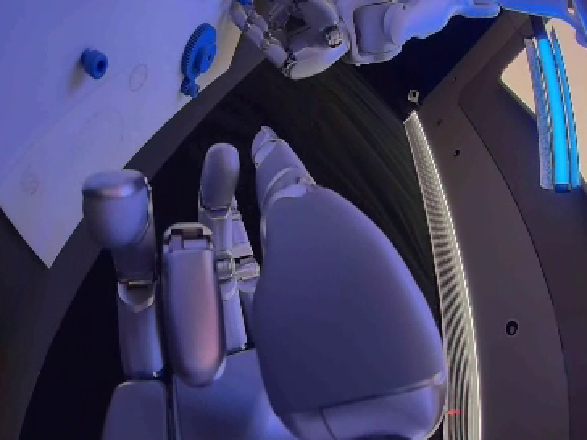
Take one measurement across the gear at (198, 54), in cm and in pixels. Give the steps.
Physical size ≈ 7.5 cm
Opposite edges: (181, 89), (212, 27)
Size in the image = √((212 − 181)² + (89 − 27)²) = 69 px
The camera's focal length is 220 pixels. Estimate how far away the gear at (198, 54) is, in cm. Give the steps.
Depth = focal length × physical size ÷ size in the image = 220 × 7.5 ÷ 69 = 23.9 cm
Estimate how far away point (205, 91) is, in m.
0.37
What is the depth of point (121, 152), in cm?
19.1
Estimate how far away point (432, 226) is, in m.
2.09
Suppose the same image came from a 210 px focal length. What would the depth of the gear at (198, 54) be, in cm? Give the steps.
Depth = focal length × physical size ÷ size in the image = 210 × 7.5 ÷ 69 = 22.8 cm
